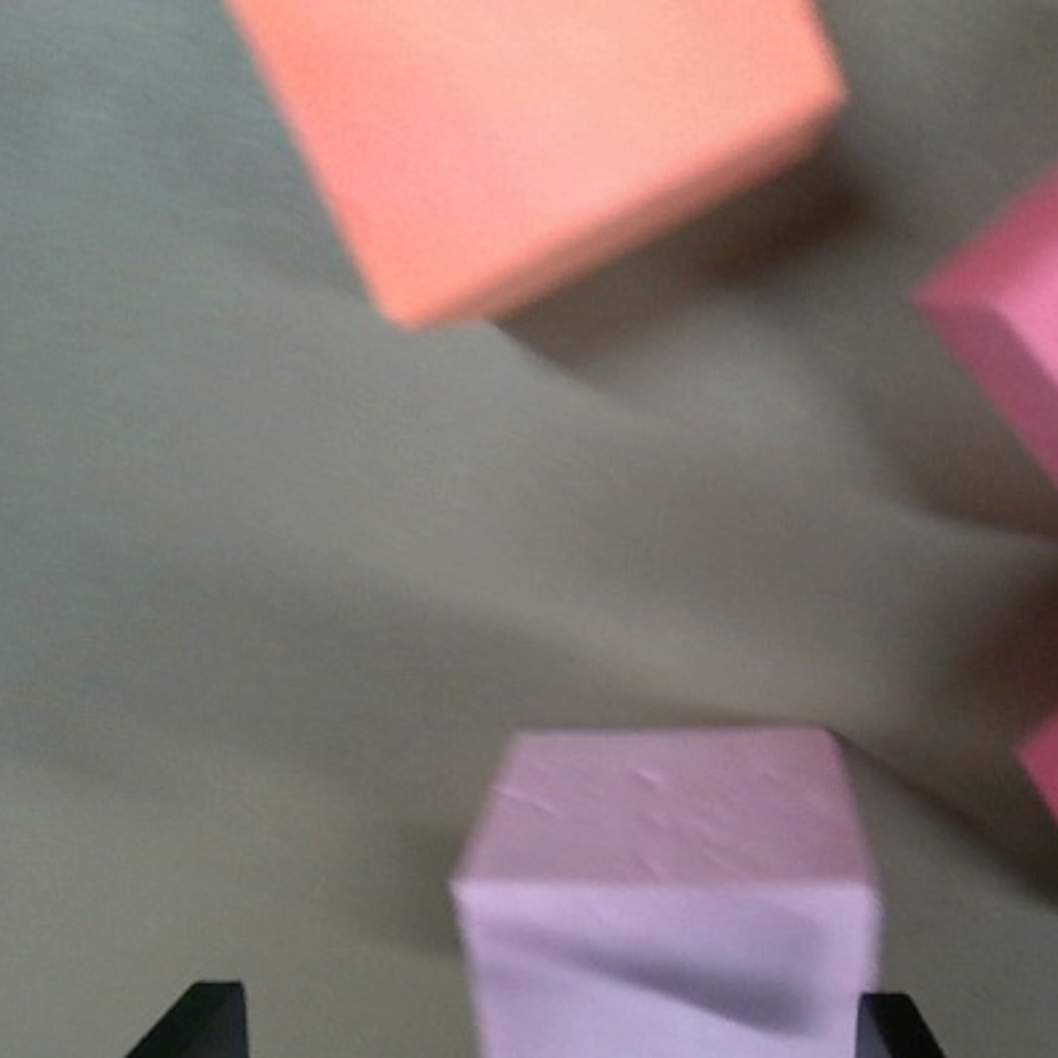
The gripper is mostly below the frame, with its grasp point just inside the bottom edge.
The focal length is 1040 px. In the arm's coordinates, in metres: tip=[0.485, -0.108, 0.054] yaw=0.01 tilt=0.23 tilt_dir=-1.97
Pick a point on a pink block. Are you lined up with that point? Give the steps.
Pink block: pixel (669, 963)
Where the gripper would land: (553, 1038)
Error right in the picture ≈ 0.018 m
Error up in the picture ≈ 0.015 m
Picture right, in the arm's axes = (cos(yaw), sin(yaw)) = (cos(0.01), sin(0.01)) = (1.000, 0.010)
Picture up, in the arm's axes = (-sin(yaw), cos(yaw)) = (-0.010, 1.000)
Move = error right × picture right + error up × picture up = 0.018 × (1.000, 0.010) + 0.015 × (-0.010, 1.000) = (0.018, 0.015) m
Goal = tip + move = (0.485, -0.108) + (0.018, 0.015) = (0.503, -0.093) m
Distance to move = √(0.018² + 0.015²) = 0.023 m
Lined up (within 0.02 m)? 0.023 ≥ 0.02, so no
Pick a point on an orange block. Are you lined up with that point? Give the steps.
Orange block: pixel (543, 134)
Where the gripper would land: (553, 1038)
Error right in the picture ≈ 0.004 m
Error up in the picture ≈ 0.131 m
Picture right, in the arm's axes = (cos(yaw), sin(yaw)) = (cos(0.01), sin(0.01)) = (1.000, 0.010)
Picture up, in the arm's axes = (-sin(yaw), cos(yaw)) = (-0.010, 1.000)
Move = error right × picture right + error up × picture up = 0.004 × (1.000, 0.010) + 0.131 × (-0.010, 1.000) = (0.003, 0.131) m
Goal = tip + move = (0.485, -0.108) + (0.003, 0.131) = (0.488, 0.023) m
Distance to move = √(0.003² + 0.131²) = 0.131 m
Lined up (within 0.02 m)? 0.131 ≥ 0.02, so no
